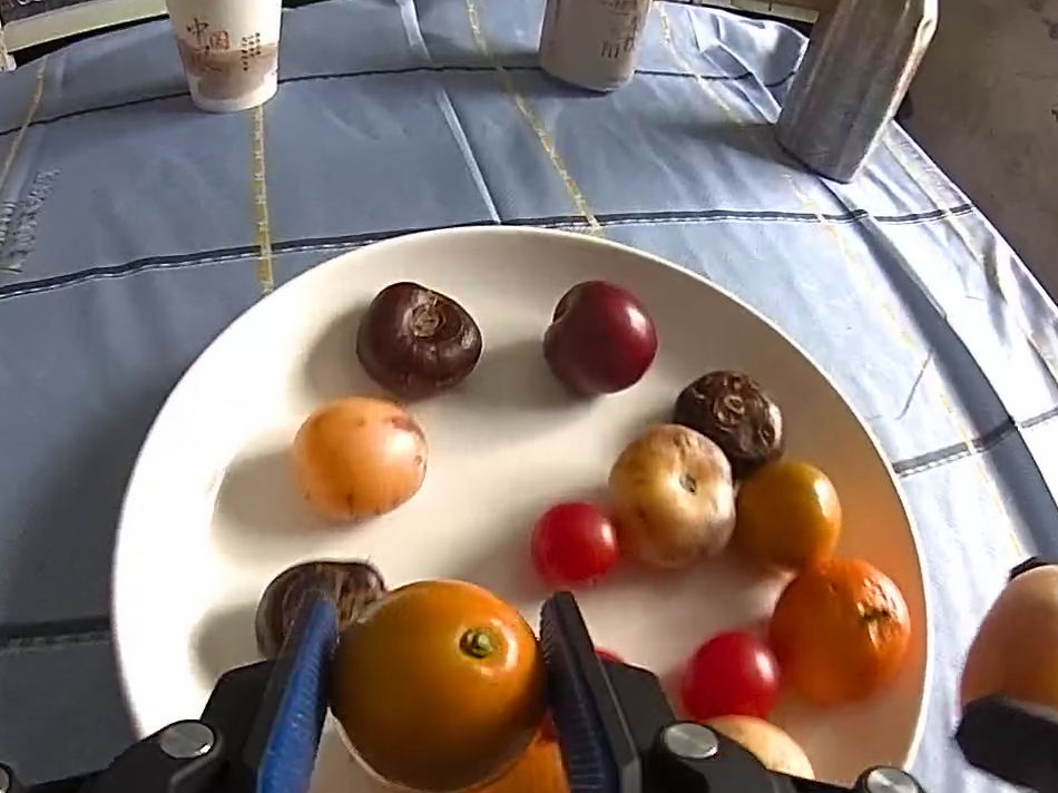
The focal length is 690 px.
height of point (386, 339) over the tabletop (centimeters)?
Its height is 3.0 cm.
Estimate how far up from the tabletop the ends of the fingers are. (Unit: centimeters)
The tips are 7.6 cm up.
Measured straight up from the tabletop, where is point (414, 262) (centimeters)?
Its height is 3.2 cm.
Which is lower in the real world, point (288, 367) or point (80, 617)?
It's point (80, 617).
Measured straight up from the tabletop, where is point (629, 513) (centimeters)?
It's 3.1 cm up.
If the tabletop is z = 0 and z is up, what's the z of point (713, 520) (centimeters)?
Its height is 3.4 cm.
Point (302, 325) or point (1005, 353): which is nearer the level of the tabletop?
It's point (1005, 353).
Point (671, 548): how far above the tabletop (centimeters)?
It's 3.0 cm up.
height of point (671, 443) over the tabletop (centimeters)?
Its height is 4.0 cm.
